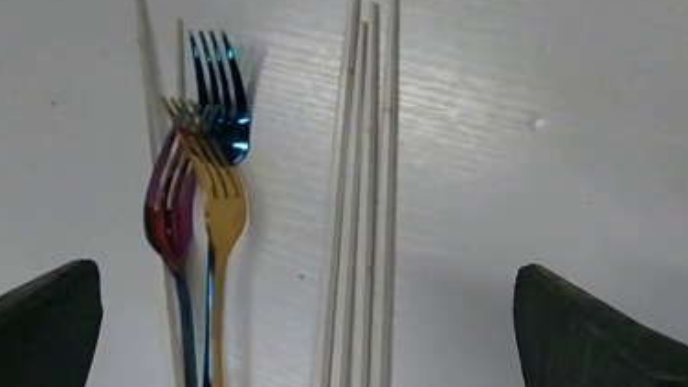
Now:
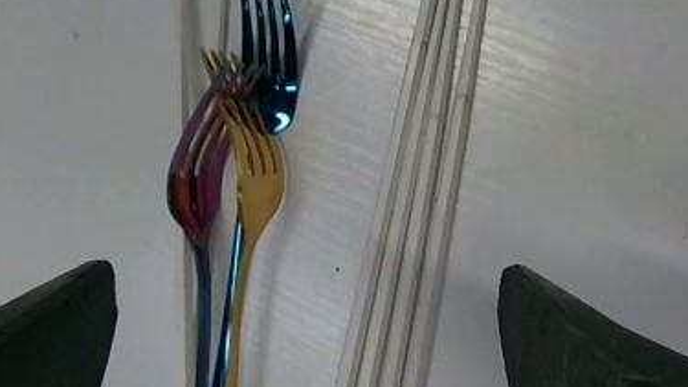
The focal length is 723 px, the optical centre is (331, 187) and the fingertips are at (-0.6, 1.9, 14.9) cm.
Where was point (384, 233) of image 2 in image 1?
[337, 238]
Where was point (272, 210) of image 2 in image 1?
[238, 230]
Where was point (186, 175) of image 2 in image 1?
[160, 208]
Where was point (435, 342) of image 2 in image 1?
[393, 329]
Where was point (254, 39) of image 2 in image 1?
[207, 84]
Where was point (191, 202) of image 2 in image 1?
[166, 232]
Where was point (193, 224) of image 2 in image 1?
[170, 252]
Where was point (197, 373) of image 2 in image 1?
out of view
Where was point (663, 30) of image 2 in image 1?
[546, 34]
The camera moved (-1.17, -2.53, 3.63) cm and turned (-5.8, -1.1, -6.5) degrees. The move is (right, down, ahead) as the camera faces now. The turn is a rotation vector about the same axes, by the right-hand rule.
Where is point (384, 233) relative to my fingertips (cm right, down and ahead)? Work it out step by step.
Same point in image 1: (337, 238)
Lens distortion: small
Corrected for the turn = (337, 238) rotated by (5.8, 1.1, 6.5) degrees = (349, 166)
Disparity in y = 166 - 233 = -67 px
Pixels from centre = 166 - 187 = -21 px
Depth = (focal length × move down - pixels from centre × move ahead) / disparity = (723 × (-2.53) - (-21) × 3.63) / (-67) = (-1829.19 - (-76.23)) / (-67) = -1752.96 / (-67) = 26.2 cm
Right of the camera = (x - centre x) × depth / focal length = (384 - 331) × 26.2 / 723 = 1.9 cm
Down from the camera = (y - centre y) × depth / focal length = (233 - 187) × 26.2 / 723 = 1.7 cm
Offset = (right, down, depth) - fingertips = (1.9, 1.7, 26.2) - (-0.6, 1.9, 14.9) = (2.5, -0.2, 11.3) cm
Would the fingertips close on that exact spot? no
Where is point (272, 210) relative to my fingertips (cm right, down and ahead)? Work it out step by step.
Same point in image 1: (238, 230)
Lens distortion: small
Corrected for the turn = (238, 230) rotated by (5.8, 1.1, 6.5) degrees = (252, 147)
Disparity in y = 147 - 210 = -63 px
Pixels from centre = 147 - 187 = -40 px
Depth = (focal length × move down - pixels from centre × move ahead) / disparity = (723 × (-2.53) - (-40) × 3.63) / (-63) = (-1829.19 - (-145.2)) / (-63) = -1683.99 / (-63) = 26.7 cm
Right of the camera = (x - centre x) × depth / focal length = (272 - 331) × 26.7 / 723 = -2.2 cm
Down from the camera = (y - centre y) × depth / focal length = (210 - 187) × 26.7 / 723 = 0.8 cm
Offset = (right, down, depth) - fingertips = (-2.2, 0.8, 26.7) - (-0.6, 1.9, 14.9) = (-1.6, -1.1, 11.8) cm
Would the fingertips close on that exact spot? no
